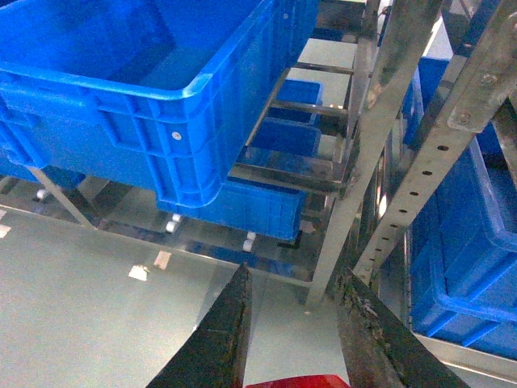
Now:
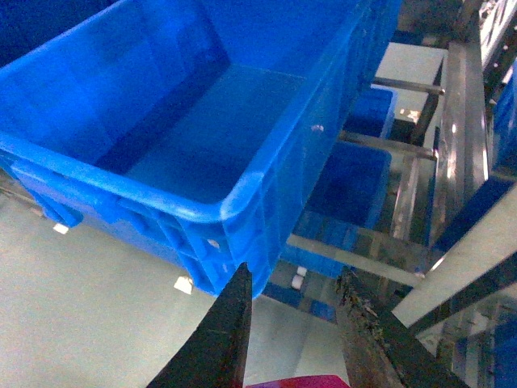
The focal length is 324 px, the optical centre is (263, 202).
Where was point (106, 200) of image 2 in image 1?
[89, 104]
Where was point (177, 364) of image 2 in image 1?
on the gripper
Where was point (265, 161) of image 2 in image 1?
[212, 69]
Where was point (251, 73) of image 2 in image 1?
[195, 53]
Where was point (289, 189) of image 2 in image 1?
[232, 111]
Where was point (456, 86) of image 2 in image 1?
[363, 65]
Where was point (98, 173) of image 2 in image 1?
[82, 78]
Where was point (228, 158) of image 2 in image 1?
hidden
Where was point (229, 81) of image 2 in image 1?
[176, 59]
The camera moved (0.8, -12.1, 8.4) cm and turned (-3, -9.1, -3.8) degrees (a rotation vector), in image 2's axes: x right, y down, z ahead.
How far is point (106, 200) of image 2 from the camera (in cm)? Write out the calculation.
In image 1: (89, 104)
Lens distortion: small
Corrected for the turn = (89, 104) rotated by (3, 9.1, 3.8) degrees = (155, 83)
Shift in y = 83 − 200 = -117 px
Pixels from centre = 83 − 202 = -119 px
Depth = (focal length × move down − pixels from centre × move ahead) ÷ shift = (324 × (-12.1) − (-119) × 8.4) ÷ (-117) = (-3920.4 − (-999.6)) ÷ (-117) = -2920.8 ÷ (-117) = 25.0 cm
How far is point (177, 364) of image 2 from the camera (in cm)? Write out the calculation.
In image 1: it moves with the camera, so can't triangulate
Depth ≈ 6.3 cm
